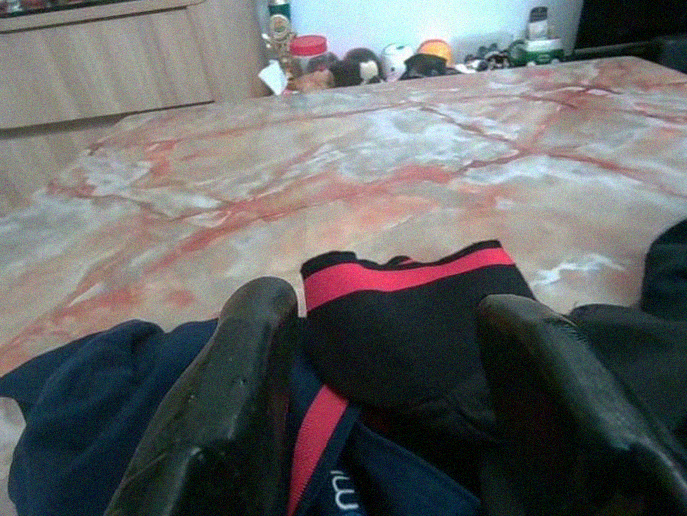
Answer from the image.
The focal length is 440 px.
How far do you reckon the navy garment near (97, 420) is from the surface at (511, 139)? 0.450m
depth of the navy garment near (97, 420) 0.157m
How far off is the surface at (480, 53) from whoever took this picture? 1.270m
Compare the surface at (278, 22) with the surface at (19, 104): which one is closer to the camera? The surface at (19, 104)
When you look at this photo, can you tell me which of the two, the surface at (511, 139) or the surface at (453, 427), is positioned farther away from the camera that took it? The surface at (511, 139)
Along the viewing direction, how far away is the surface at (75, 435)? 0.153m
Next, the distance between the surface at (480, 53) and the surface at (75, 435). 1.386m
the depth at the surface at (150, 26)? 0.732m
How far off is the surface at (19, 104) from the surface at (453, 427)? 0.989m
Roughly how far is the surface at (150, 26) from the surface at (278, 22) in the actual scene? 0.466m
